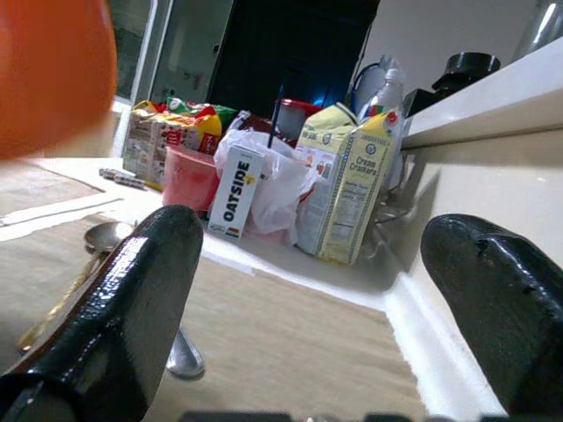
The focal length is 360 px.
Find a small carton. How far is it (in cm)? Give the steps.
Pixel: (243, 167)
Edge pixels: (224, 234), (248, 149)
Span in pixels = sqrt((248 - 224)^2 + (234 - 149)^2) = 88 px
True span: about 11.4 cm
Depth = focal length * true span / span in pixels = 360 * 11.4 / 88 = 46.6 cm
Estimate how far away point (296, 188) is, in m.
0.445
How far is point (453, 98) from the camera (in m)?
0.352
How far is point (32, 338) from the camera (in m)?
0.180
